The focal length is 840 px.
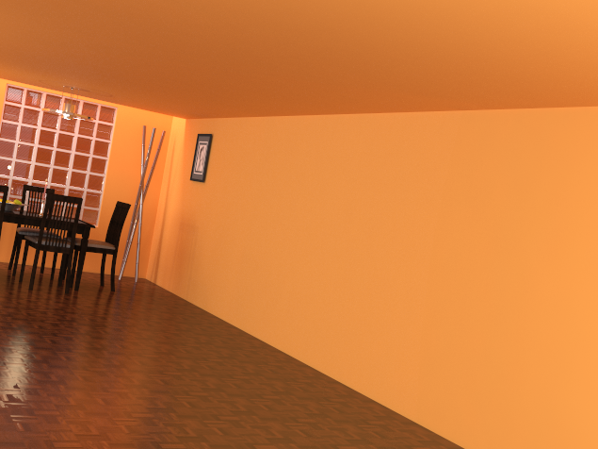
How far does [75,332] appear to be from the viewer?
542 cm

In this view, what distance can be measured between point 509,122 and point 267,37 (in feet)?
4.58

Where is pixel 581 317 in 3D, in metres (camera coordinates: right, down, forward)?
(1.23, 0.40, 3.57)

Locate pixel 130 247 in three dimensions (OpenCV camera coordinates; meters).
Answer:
(-1.71, 0.24, 8.57)

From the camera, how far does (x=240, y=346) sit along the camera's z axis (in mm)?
5903

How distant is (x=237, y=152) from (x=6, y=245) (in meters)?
2.71

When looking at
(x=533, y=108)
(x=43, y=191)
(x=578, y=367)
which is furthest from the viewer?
(x=43, y=191)

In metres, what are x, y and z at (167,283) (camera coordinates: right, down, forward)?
(-1.31, 0.59, 8.36)

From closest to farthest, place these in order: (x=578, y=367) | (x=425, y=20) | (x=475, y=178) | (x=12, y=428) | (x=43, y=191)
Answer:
1. (x=425, y=20)
2. (x=12, y=428)
3. (x=578, y=367)
4. (x=475, y=178)
5. (x=43, y=191)

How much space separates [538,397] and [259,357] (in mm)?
2335

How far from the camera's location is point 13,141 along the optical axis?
828 centimetres

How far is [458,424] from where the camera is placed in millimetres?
4188

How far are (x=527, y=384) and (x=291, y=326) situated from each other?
2.40 meters

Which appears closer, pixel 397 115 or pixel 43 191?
pixel 397 115

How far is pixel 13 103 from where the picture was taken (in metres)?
8.23

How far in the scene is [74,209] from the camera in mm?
8602

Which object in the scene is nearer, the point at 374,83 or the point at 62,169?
the point at 374,83

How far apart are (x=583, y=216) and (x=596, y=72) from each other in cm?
85

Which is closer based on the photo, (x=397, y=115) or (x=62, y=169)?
(x=397, y=115)

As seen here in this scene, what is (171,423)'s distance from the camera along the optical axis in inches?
147

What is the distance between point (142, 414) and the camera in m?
3.79

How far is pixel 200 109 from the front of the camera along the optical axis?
7.28 meters

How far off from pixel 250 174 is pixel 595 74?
417 centimetres
